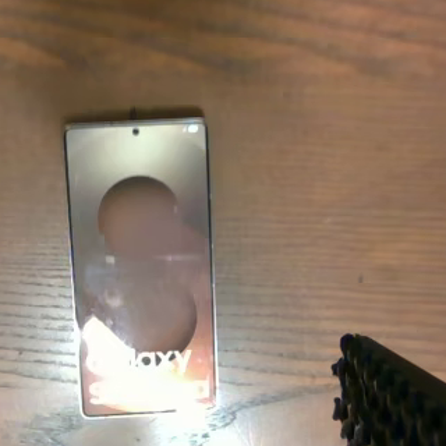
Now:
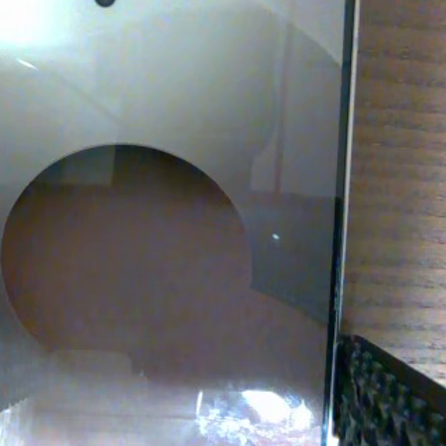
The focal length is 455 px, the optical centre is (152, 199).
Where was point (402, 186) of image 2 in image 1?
[232, 190]
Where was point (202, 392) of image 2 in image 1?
[167, 263]
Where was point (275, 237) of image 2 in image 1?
[189, 205]
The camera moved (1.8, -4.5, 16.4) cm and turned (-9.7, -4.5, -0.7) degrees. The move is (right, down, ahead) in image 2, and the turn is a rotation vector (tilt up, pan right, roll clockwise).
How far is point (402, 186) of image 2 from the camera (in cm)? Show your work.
Match in image 1: (232, 190)
Lens distortion: small
With the camera's turn undone = (232, 190) rotated by (9.7, 4.5, 0.7) degrees = (272, 112)
Parallax in x = 272 - 402 = -130 px
Pixels from centre = 272 - 152 = 120 px
Depth = (focal length · move right - pixels from centre · move ahead) / parallax = (455 · 1.8 - 120 · 16.4) / (-130) = (819 - 1968) / (-130) = -1149 / (-130) = 8.8 cm
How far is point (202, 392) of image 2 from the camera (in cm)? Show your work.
Match in image 1: (167, 263)
Lens distortion: small
With the camera's turn undone = (167, 263) rotated by (9.7, 4.5, 0.7) degrees = (202, 186)
Parallax in y = 186 - 392 = -206 px
Pixels from centre = 186 - 199 = -13 px
Depth = (focal length · move down - pixels from centre · move ahead) / parallax = (455 · (-4.5) - (-13) · 16.4) / (-206) = (-2047.5 - (-213.2)) / (-206) = -1834.3 / (-206) = 8.9 cm
